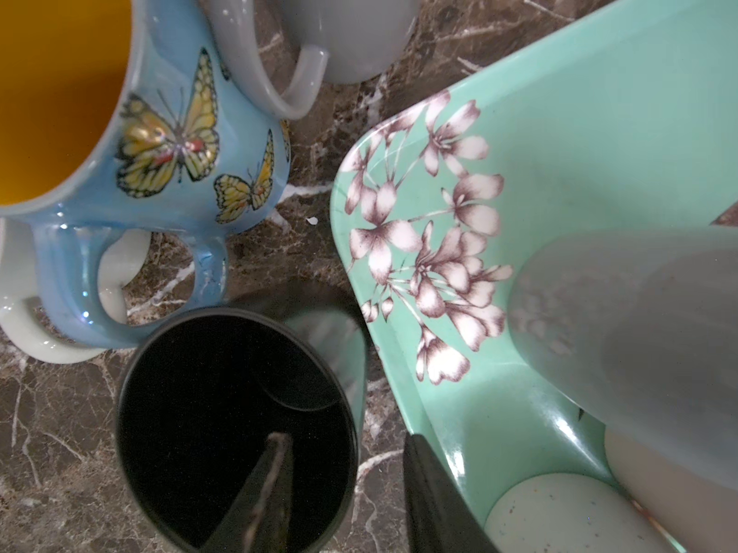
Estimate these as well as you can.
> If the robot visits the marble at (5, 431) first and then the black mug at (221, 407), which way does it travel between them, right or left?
Right
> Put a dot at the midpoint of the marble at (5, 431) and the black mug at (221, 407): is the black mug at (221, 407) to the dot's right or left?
Right
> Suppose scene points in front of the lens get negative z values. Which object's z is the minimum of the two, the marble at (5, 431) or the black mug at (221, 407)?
The marble
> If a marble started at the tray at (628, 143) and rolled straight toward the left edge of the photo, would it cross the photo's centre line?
Yes
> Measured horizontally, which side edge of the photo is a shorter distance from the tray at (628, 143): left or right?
Right
